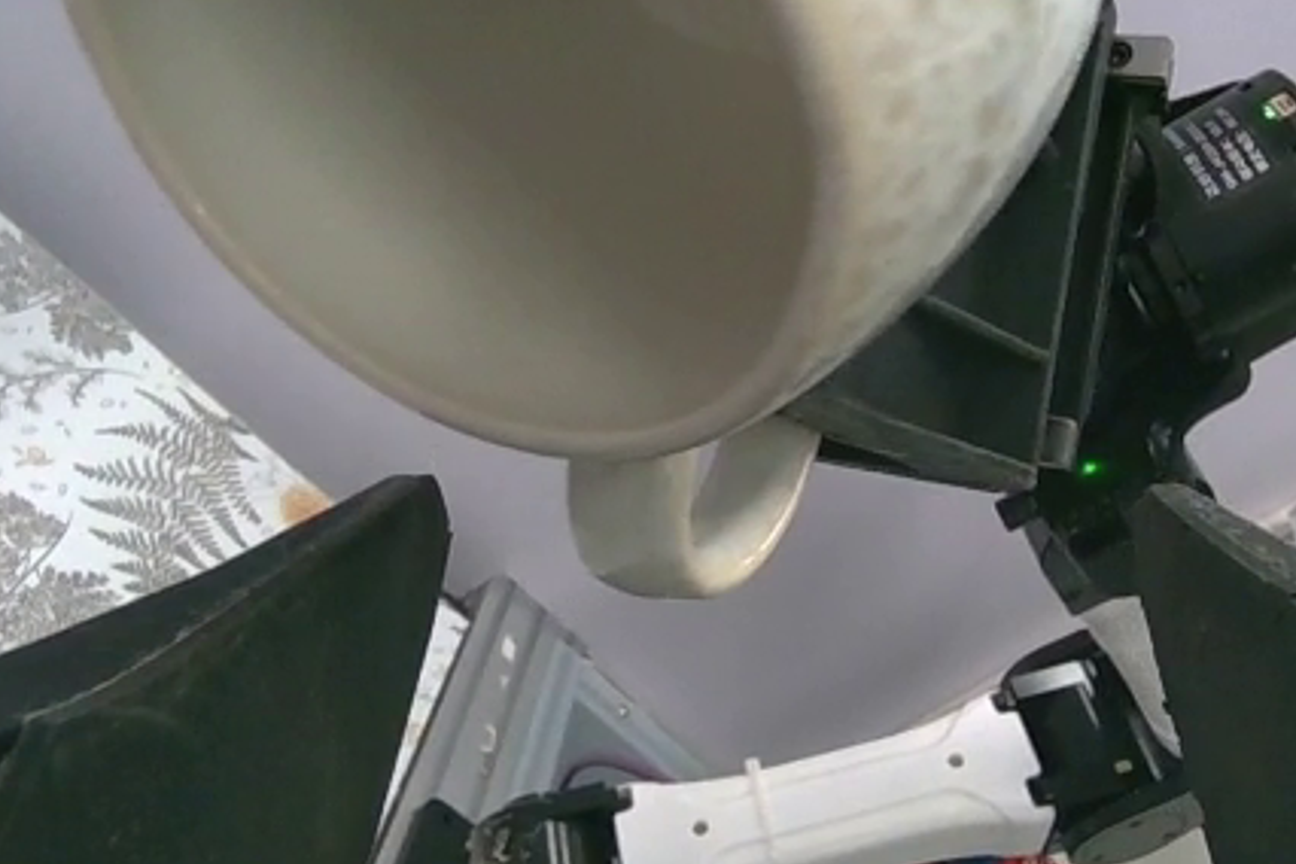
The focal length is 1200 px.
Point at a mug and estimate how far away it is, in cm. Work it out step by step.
Location: (527, 83)
Endpoints: (114, 108), (1057, 108)
Span in the image = 1057 - 114 = 943 px
Physical span: about 9.2 cm
Distance = focal length * physical span / span in the image = 1200 * 9.2 / 943 = 11.7 cm
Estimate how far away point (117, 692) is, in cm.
8.0
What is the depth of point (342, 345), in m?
0.129
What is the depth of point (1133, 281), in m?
0.307
